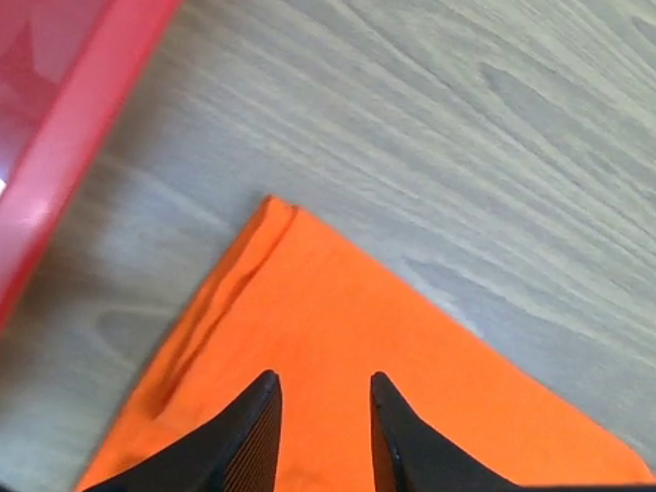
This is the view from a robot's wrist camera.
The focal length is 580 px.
Input: I need to know whether the orange cloth at x=294, y=303 is less than 130 millimetres from the hand's fingertips. Return a boolean.
Output: true
Input: I need to know whether the red tray at x=3, y=77 is less than 70 millimetres from the hand's fingertips. Return a boolean.
Output: false
